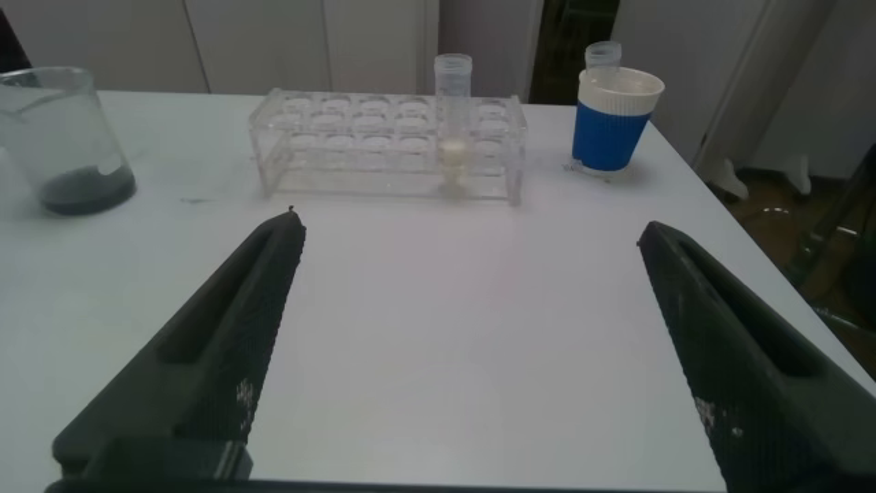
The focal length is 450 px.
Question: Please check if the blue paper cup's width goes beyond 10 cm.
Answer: No

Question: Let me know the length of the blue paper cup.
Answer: 10.1 cm

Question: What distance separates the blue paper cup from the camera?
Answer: 40.2 cm

